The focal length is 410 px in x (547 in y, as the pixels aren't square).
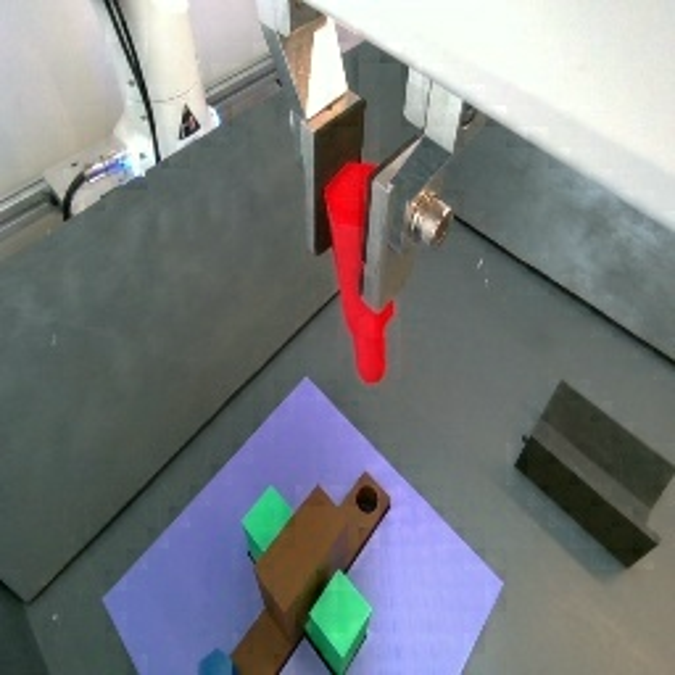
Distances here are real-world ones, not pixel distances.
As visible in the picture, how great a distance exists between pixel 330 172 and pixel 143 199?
35.5cm

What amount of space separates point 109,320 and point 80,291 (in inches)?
1.28

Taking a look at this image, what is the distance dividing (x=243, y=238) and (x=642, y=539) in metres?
0.461

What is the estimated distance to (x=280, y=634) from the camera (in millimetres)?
303

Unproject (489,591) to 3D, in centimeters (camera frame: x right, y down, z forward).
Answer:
(12.9, 15.3, 33.1)

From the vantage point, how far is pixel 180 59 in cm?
52.9

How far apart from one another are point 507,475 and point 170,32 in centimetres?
55.8

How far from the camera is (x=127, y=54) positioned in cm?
49.9

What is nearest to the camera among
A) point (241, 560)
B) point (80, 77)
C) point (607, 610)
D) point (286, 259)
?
point (241, 560)

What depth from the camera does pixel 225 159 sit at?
48.2 cm

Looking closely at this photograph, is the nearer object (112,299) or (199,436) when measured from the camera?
(112,299)

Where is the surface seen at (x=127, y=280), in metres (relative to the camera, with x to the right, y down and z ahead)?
(-0.206, -0.046, 0.420)

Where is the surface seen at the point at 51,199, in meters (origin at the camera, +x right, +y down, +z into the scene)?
(-0.464, -0.177, 0.682)

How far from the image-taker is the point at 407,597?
0.329 meters

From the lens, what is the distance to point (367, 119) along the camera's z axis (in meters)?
0.592

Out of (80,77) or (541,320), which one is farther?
(80,77)

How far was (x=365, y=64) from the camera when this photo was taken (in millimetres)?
589

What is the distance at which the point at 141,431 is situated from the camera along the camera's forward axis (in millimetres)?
426

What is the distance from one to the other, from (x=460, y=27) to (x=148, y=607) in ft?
1.193

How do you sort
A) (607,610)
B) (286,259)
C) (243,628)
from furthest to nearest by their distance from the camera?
1. (286,259)
2. (607,610)
3. (243,628)

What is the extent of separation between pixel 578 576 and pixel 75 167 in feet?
2.680

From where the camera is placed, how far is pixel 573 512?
41.2 centimetres

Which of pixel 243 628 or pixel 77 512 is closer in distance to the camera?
pixel 243 628
